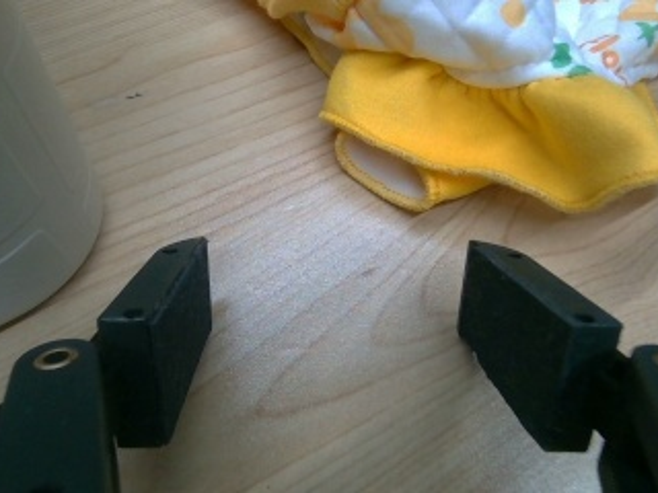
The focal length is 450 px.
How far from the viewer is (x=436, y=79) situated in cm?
12.4

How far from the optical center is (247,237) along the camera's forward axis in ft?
0.388

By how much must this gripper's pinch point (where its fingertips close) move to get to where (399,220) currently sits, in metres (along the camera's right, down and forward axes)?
(0.019, -0.015, 0.010)

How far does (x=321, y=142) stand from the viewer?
136 millimetres

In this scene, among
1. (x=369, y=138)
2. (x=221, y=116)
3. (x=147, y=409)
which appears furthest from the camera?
(x=221, y=116)

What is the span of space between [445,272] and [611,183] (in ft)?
0.135

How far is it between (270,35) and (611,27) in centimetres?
10.7

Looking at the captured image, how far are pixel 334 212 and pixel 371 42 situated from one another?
1.88 inches

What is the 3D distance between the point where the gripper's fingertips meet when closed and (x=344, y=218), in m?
0.018

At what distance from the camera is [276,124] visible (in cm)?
13.9

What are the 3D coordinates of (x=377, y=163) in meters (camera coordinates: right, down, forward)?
(0.013, -0.023, 0.125)

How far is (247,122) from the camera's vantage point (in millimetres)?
139

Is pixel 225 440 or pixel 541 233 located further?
pixel 541 233

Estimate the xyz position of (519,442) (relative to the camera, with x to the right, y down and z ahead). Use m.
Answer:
(0.040, 0.042, 0.098)

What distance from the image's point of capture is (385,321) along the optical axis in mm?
109

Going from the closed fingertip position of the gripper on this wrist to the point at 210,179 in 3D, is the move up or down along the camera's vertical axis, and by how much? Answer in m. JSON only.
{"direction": "up", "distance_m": 0.027}

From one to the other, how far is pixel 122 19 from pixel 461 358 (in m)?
0.165

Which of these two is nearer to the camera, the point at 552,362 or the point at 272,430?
the point at 552,362

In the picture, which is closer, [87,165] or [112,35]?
[87,165]

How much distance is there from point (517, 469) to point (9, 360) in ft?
0.376

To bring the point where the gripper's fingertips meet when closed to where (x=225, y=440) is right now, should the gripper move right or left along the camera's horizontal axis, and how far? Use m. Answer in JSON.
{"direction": "left", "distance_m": 0.023}

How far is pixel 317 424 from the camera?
97mm

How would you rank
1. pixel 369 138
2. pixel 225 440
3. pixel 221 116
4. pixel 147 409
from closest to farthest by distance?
1. pixel 147 409
2. pixel 225 440
3. pixel 369 138
4. pixel 221 116

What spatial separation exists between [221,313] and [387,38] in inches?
3.31

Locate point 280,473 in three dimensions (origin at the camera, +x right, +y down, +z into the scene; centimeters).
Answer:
(-1.0, 4.7, 9.1)

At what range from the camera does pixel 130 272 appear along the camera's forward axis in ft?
0.362

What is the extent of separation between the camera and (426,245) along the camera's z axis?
4.77 inches
